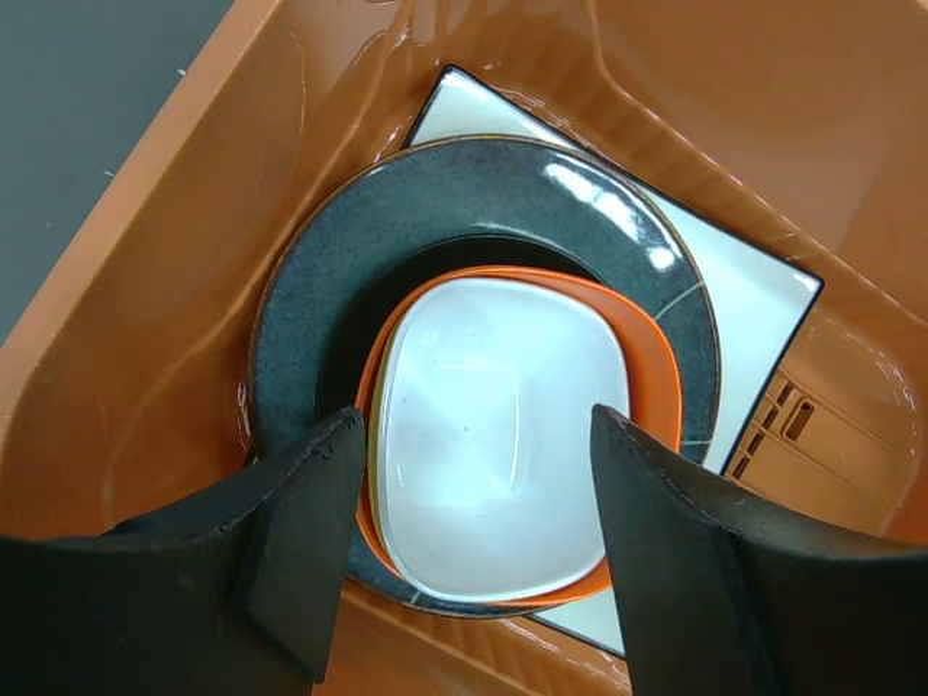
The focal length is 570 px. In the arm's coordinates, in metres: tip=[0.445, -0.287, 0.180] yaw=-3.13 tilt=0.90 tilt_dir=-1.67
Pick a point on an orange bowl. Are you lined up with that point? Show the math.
Orange bowl: at (648, 358)
Spot straight below the gripper: (462, 411)
Error right in the image ≈ 0.067 m
Error up in the image ≈ 0.016 m
Image right, in the arm's axes = (cos(yaw), sin(yaw)) = (cos(-3.13), sin(-3.13)) = (-1.000, -0.012)
Image up, in the arm's axes = (-sin(yaw), cos(yaw)) = (0.012, -1.000)
Move = error right · image right + error up · image up = 0.067 · (-1.000, -0.012) + 0.016 · (0.012, -1.000) = (-0.067, -0.017) m
Goal = tip + move = (0.445, -0.287) + (-0.067, -0.017) = (0.378, -0.304) m
Length of the move = √((-0.067)² + (-0.017)²) = 0.069 m
Lined up (within 0.02 m)? 0.069 ≥ 0.02, so no
